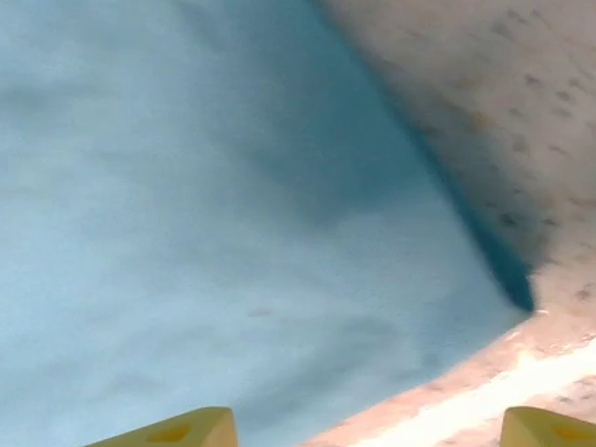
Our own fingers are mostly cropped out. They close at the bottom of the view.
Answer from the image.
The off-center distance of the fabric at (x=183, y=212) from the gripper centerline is 48 mm left.
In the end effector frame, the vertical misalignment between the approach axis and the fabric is 15 mm up.
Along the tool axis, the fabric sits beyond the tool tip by 61 mm.
